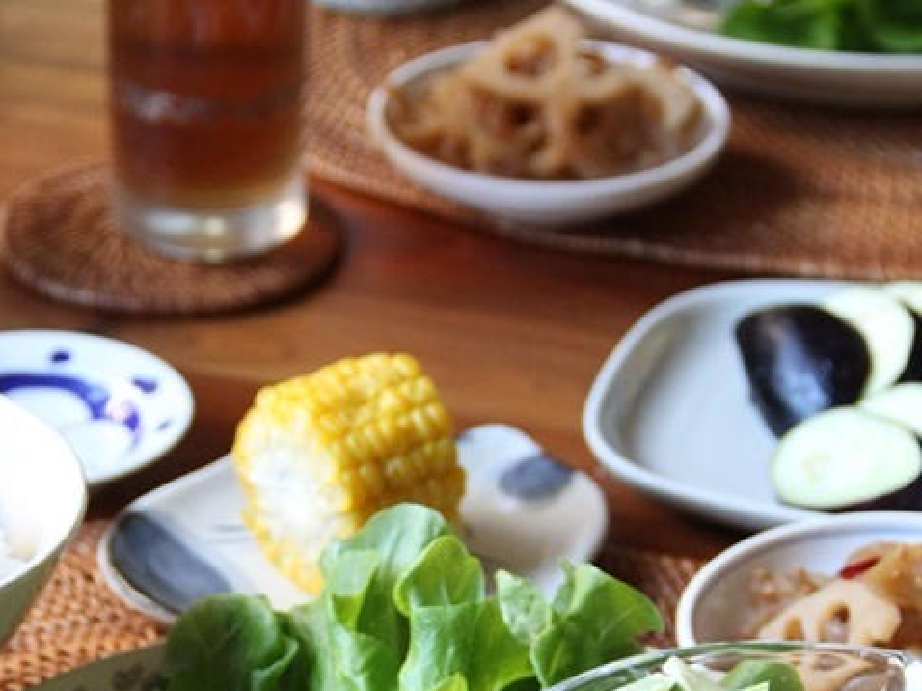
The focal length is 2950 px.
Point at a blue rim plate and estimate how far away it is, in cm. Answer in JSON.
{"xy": [76, 392], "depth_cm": 93.3}
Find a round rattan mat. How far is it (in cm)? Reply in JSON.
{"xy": [132, 275], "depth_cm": 103.1}
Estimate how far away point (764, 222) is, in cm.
106.8
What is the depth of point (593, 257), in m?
1.056
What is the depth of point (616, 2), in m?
1.154
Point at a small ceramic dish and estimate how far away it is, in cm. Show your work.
Pixel: (550, 190)
Edge pixels: (377, 139), (712, 163)
Apparent span = √((712 − 377)² + (163 − 139)²) = 336 px
Physical span ≈ 11.9 cm
Distance = focal length × physical span ÷ apparent span = 2950 × 11.9 ÷ 336 = 104.5 cm
